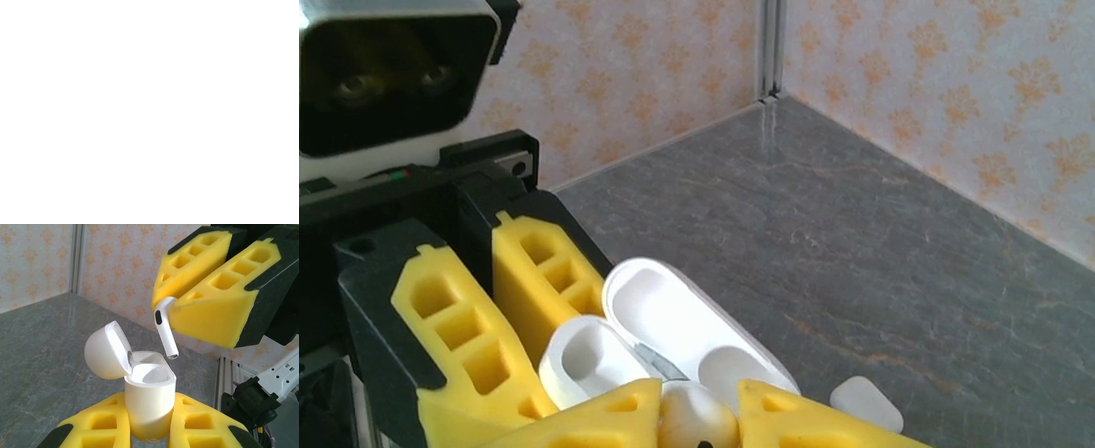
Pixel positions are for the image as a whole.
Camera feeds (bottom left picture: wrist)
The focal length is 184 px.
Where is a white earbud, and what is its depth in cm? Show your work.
Location: (164, 329)
Endpoints: (165, 298), (167, 356)
Span in pixels = √((167 - 165)² + (356 - 298)²) = 58 px
True span ≈ 3.0 cm
Depth = focal length × true span / span in pixels = 184 × 3.0 / 58 = 9.5 cm
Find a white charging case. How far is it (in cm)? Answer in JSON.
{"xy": [149, 404], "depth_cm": 6.6}
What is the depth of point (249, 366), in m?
0.727
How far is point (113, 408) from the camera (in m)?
0.071
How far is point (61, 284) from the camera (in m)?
0.800
